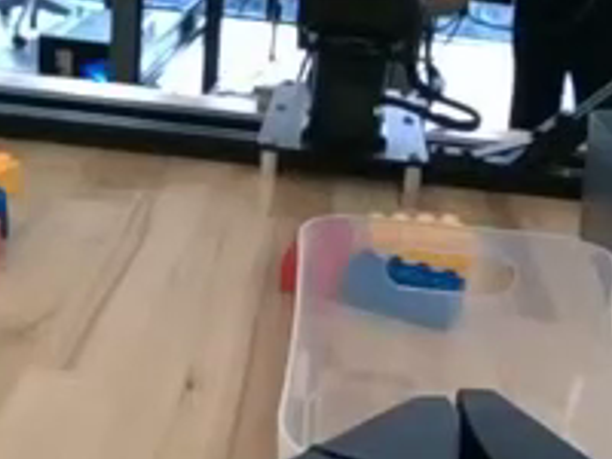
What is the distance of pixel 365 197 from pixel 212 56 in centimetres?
246.2

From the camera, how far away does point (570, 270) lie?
59.3 centimetres

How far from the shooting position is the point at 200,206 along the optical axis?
2.186ft

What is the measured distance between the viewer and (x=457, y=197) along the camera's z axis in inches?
29.03

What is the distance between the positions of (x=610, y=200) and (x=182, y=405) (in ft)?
1.10

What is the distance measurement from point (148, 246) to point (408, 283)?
0.16m

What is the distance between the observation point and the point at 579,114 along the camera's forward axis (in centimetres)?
73.9

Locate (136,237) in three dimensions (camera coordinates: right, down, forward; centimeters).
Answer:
(-10.2, 0.5, 61.1)

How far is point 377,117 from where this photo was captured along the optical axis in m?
0.75

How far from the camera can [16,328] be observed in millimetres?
489

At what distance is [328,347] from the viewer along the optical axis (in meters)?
0.50

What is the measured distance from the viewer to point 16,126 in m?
0.77

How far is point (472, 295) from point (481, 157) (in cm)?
20.7

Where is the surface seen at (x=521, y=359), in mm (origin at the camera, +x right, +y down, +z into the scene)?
(112, 68, 507)

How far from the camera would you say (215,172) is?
0.74 metres

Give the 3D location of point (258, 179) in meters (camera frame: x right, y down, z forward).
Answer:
(-0.033, -0.036, 0.731)

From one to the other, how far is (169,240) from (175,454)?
0.737ft

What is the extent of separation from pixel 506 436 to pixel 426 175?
0.67 meters
